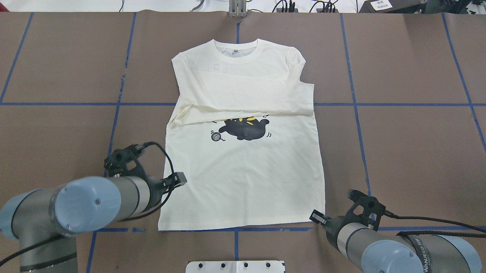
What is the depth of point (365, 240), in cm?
46.4
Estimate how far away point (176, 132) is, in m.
0.858
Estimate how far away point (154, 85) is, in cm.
92.7
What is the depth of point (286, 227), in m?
0.762
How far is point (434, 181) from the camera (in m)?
0.818
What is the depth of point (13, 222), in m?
0.404
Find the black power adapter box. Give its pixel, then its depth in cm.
(387, 6), 111.8 cm
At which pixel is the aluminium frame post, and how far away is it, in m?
(237, 8), 0.990 m
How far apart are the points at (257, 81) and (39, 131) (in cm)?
73.1
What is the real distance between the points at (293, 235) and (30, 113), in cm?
92.7
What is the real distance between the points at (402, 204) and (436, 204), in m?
0.101
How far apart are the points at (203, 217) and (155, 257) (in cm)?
16.4
